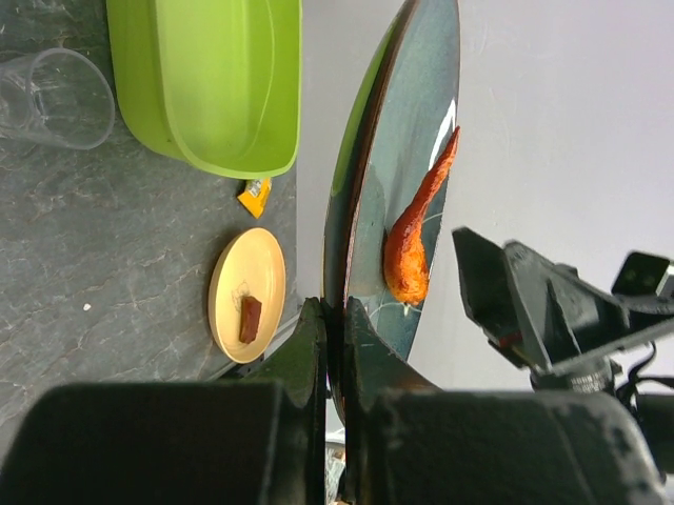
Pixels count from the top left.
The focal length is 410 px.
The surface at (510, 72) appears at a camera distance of 68.2cm.
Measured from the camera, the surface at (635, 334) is 25.3cm away.
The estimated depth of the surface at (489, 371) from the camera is 77.5cm.
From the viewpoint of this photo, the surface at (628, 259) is 34.4cm away.
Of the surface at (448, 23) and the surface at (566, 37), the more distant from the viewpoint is the surface at (566, 37).
